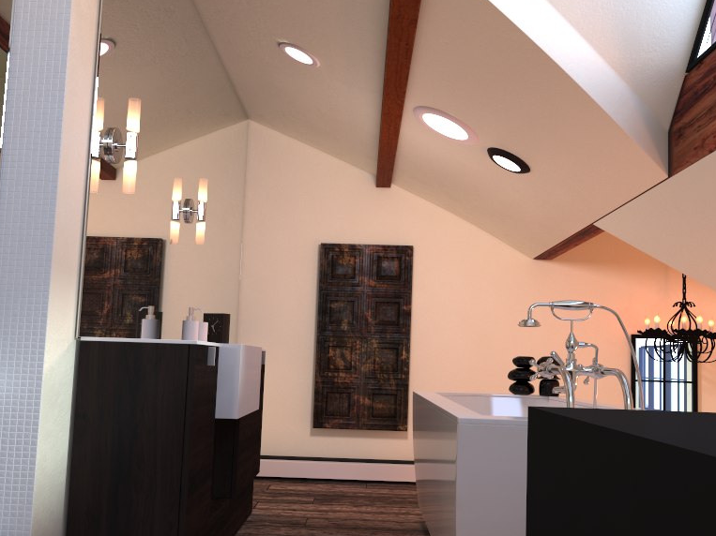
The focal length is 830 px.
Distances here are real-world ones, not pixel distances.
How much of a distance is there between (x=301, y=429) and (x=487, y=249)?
1802mm

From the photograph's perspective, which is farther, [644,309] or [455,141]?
[644,309]

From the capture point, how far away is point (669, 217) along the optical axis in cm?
349

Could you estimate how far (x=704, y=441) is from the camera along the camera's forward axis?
1.25 feet

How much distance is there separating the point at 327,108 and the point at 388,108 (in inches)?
33.0

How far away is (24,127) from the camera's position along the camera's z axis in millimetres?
2409

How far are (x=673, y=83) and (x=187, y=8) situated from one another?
2198mm

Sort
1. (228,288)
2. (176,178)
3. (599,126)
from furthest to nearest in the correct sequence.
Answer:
(228,288)
(176,178)
(599,126)

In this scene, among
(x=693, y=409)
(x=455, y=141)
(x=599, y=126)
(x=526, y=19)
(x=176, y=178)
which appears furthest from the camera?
(x=693, y=409)

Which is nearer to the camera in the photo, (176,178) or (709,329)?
(176,178)

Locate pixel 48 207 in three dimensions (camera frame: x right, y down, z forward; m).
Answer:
(-0.89, -0.17, 2.37)

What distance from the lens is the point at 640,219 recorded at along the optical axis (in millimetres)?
3761

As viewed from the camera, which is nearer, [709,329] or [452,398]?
[452,398]

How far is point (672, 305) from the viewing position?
5.79m

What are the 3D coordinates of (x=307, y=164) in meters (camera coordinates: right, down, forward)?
(-0.36, -0.74, 5.95)

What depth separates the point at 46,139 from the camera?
94.6 inches

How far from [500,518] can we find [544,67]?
1.59m

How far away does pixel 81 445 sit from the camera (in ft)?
8.30

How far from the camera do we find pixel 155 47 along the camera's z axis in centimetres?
338

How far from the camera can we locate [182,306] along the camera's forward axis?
4001 millimetres

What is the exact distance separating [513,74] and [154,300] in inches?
67.1

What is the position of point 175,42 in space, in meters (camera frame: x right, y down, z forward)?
(-0.81, -1.01, 3.73)

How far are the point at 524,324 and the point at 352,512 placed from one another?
2201mm
